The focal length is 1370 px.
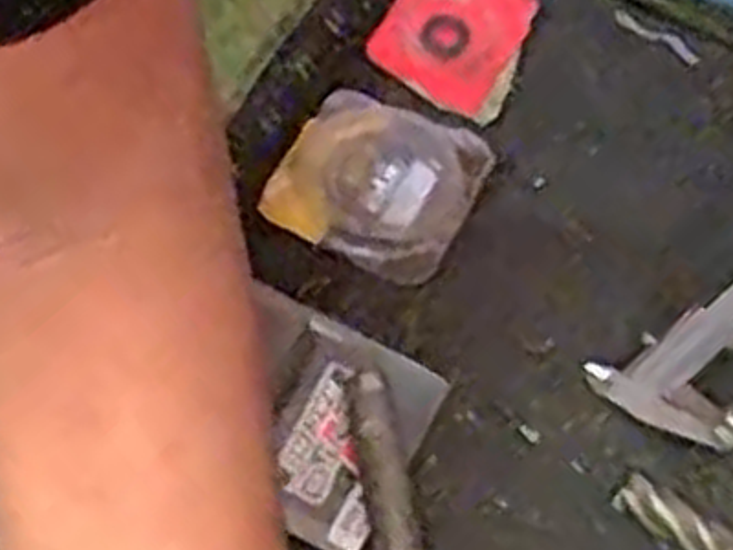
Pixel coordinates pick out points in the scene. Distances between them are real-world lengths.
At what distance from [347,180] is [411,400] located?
4.99 inches

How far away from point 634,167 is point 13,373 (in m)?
0.44

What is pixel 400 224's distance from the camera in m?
0.68

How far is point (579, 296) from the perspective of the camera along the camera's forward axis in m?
0.67

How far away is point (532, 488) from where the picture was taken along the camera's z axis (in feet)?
2.01

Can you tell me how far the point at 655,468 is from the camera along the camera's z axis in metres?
0.61

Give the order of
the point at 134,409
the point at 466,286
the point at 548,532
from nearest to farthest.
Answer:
the point at 134,409 < the point at 548,532 < the point at 466,286

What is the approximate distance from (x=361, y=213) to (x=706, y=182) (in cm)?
18.5

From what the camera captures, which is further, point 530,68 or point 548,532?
point 530,68

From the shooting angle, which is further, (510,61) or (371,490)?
(510,61)

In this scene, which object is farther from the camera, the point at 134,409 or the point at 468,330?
the point at 468,330

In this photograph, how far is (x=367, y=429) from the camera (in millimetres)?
602

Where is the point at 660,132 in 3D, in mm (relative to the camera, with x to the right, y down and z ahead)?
(155, -75, 738)

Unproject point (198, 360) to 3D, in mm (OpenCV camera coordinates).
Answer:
(-44, 22, 357)

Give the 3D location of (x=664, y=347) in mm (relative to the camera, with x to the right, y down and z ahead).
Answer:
(138, 34, 646)

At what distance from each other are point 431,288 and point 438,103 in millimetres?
109

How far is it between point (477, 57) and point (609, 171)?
93mm

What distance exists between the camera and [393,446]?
23.48 inches

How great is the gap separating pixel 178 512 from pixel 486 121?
1.349 ft

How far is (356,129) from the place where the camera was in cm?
69.5

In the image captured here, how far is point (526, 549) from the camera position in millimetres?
591

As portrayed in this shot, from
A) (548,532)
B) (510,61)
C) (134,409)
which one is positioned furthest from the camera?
(510,61)

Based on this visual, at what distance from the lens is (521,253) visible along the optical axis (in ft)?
2.23
